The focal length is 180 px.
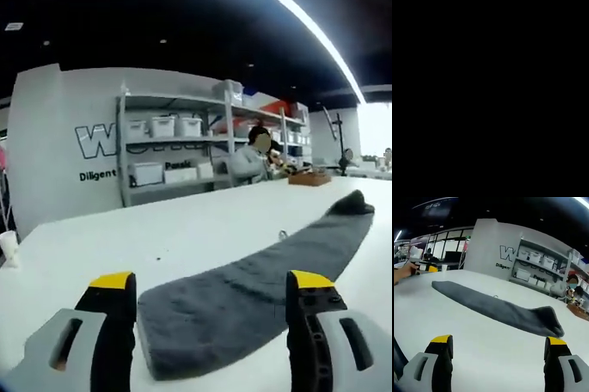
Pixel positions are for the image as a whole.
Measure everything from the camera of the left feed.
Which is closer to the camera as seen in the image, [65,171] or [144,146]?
[65,171]

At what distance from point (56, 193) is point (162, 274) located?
7.963 ft

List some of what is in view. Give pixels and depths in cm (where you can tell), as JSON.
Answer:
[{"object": "wooden box", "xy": [310, 178], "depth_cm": 107.9}, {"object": "white table", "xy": [190, 228], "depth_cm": 54.8}, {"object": "seated person", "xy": [252, 159], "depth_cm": 166.8}, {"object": "paper cup", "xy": [9, 244]}, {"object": "dark grey towel", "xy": [259, 289], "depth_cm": 23.1}]

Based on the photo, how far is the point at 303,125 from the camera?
380.6 cm

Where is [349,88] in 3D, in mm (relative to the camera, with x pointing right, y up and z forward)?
(3904, 2818, 2789)

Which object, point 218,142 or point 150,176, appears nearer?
point 150,176

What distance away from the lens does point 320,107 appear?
4456 mm

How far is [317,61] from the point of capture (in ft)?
6.925

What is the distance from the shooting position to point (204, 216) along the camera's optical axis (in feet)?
2.155

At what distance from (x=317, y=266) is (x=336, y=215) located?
1.010ft

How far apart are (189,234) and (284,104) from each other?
5247 millimetres

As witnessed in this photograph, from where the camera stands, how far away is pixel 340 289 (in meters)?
0.186

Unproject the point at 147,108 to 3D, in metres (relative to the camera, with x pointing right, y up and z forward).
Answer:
(-0.742, 1.288, 2.429)

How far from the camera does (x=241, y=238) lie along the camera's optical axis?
1.457 ft

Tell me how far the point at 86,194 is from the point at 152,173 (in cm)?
99.3

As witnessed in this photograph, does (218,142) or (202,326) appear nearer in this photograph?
(202,326)

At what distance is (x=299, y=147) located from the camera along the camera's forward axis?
14.062 ft

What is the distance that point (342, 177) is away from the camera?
1337 millimetres
